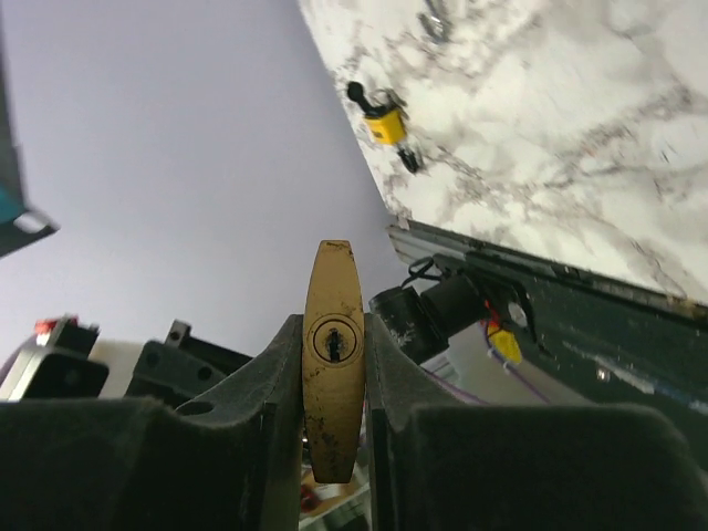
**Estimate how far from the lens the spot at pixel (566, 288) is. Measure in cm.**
About 35.2 cm.

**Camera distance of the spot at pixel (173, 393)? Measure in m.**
About 0.237 m.

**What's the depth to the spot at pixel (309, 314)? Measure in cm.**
The camera is 11.9 cm from the spot at pixel (309, 314).

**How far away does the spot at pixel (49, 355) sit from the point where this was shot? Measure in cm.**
I'd estimate 23.2 cm.

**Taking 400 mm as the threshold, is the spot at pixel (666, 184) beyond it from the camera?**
no

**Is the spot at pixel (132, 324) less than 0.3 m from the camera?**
no

